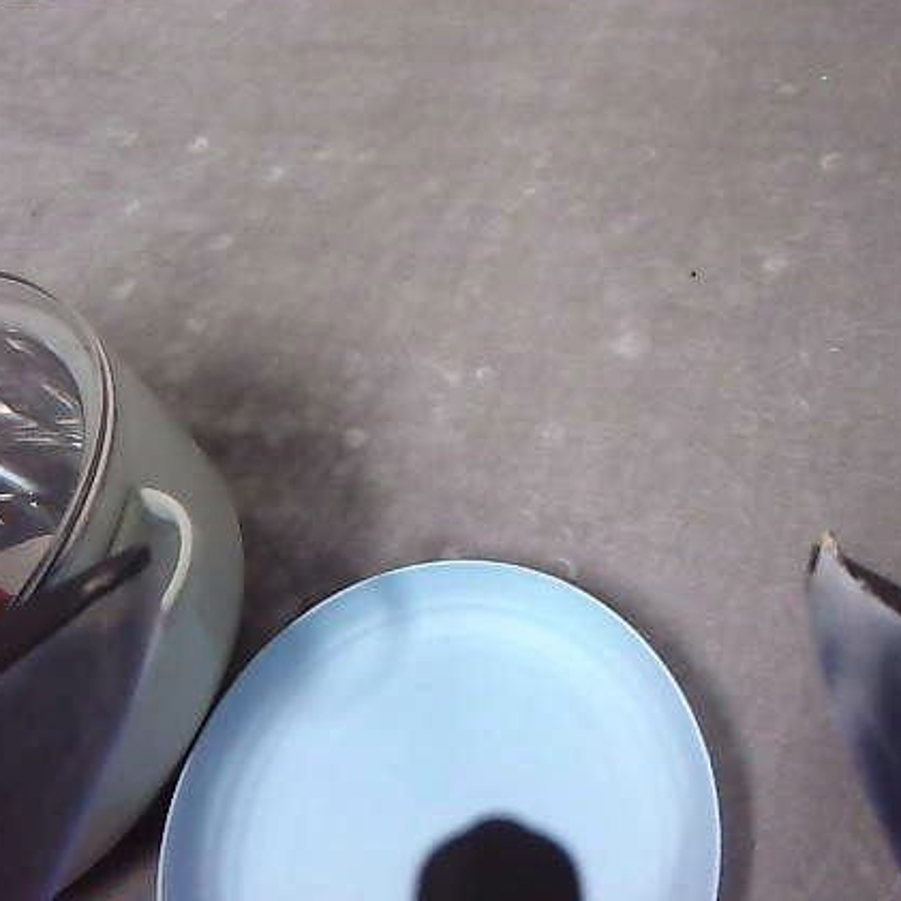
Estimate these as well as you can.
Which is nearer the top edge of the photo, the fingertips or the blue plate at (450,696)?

the fingertips

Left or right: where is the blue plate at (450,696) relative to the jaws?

left

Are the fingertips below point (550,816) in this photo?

no

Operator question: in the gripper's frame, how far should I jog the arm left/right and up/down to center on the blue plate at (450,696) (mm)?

left by 13 millimeters, then down by 187 millimeters

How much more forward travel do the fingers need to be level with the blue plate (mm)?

203 millimeters

